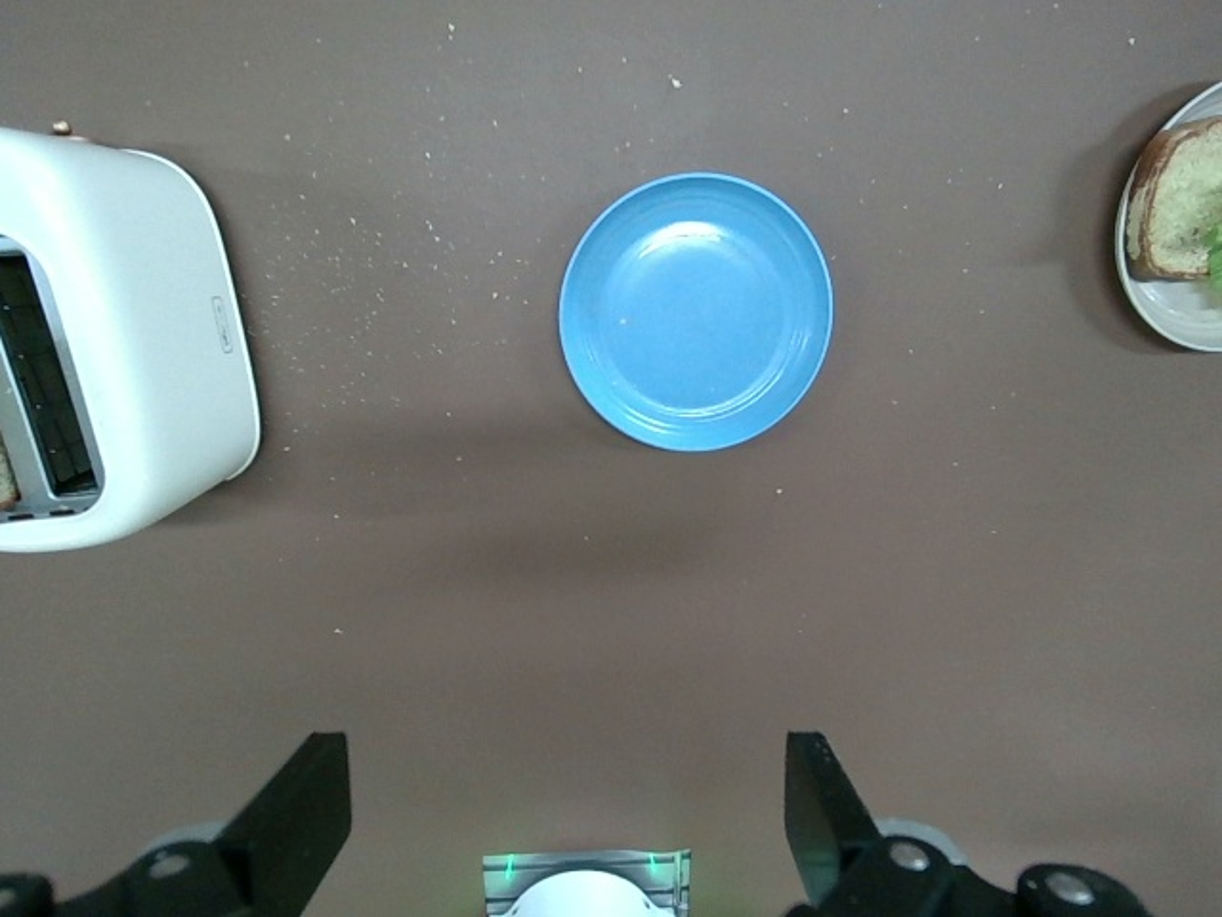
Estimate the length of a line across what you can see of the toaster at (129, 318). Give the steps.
Physical size ≈ 22.8 cm
Opposite edges: (129, 151), (129, 533)
Apparent size = 533 - 151 = 382 px
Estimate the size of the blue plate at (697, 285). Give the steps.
Physical size ≈ 19.6 cm
Opposite edges: (695, 174), (695, 449)
Apparent size = 449 - 174 = 275 px
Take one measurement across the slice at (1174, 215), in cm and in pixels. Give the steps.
Physical size ≈ 10.1 cm
Opposite edges: (1174, 128), (1174, 277)
Apparent size = 277 - 128 = 149 px
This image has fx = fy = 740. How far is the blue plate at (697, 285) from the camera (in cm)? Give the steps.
Distance = focal length · physical size / apparent size = 740 · 19.6 / 275 = 52.7 cm
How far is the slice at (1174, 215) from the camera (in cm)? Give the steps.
Distance = focal length · physical size / apparent size = 740 · 10.1 / 149 = 50.2 cm
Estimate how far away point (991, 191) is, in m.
0.543
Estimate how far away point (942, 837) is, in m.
0.713
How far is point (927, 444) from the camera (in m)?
0.596
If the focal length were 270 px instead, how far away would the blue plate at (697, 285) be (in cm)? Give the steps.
Distance = focal length · physical size / apparent size = 270 · 19.6 / 275 = 19.2 cm
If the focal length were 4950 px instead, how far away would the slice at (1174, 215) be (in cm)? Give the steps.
Distance = focal length · physical size / apparent size = 4950 · 10.1 / 149 = 335.5 cm
